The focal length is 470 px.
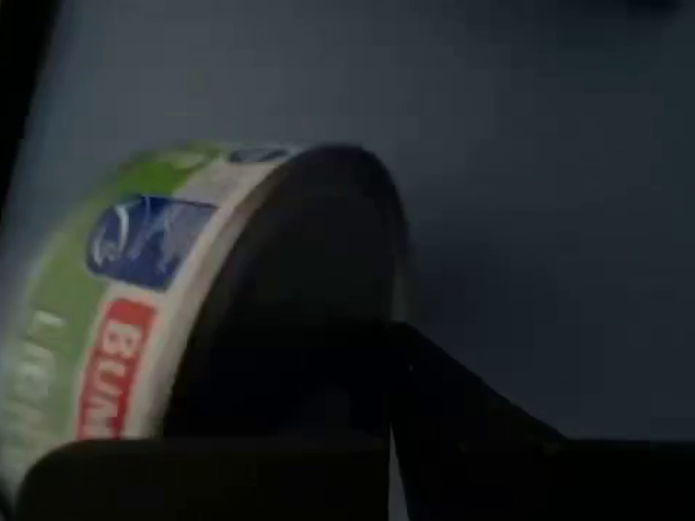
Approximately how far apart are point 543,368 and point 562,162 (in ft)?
0.154

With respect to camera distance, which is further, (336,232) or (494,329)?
(494,329)

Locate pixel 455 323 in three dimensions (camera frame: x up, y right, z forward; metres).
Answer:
(-0.016, 0.027, 0.117)

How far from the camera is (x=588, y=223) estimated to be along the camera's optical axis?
4.04 inches

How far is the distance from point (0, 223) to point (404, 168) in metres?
0.183

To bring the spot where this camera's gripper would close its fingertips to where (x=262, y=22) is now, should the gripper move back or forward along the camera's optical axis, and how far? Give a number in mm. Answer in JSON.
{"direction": "forward", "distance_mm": 29}

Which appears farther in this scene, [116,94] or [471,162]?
[116,94]

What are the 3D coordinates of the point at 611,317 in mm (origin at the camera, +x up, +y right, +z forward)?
(-12, 58, 101)

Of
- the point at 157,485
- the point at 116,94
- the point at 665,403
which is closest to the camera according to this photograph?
the point at 157,485

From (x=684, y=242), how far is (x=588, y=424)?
0.044 metres

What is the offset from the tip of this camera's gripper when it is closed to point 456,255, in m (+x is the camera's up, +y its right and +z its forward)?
(0.021, 0.016, 0.007)

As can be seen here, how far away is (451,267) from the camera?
117 mm

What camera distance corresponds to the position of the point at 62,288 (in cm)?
7.4

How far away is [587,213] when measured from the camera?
0.103m

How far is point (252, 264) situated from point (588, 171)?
7.7 cm

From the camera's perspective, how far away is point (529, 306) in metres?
0.109

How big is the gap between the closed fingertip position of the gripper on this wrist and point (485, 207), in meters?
0.040

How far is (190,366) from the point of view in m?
0.065

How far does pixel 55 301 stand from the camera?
0.243 ft

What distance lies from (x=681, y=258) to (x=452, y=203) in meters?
0.050

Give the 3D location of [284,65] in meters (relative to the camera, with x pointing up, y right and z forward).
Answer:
(0.056, -0.018, 0.136)

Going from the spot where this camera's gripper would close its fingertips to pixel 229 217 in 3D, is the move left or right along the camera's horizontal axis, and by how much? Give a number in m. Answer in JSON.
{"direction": "left", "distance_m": 0.029}

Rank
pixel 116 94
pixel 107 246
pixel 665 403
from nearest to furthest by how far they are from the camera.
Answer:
pixel 107 246 < pixel 665 403 < pixel 116 94

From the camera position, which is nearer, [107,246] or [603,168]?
[107,246]

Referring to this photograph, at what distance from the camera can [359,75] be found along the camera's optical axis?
126 mm

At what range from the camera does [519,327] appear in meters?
0.110
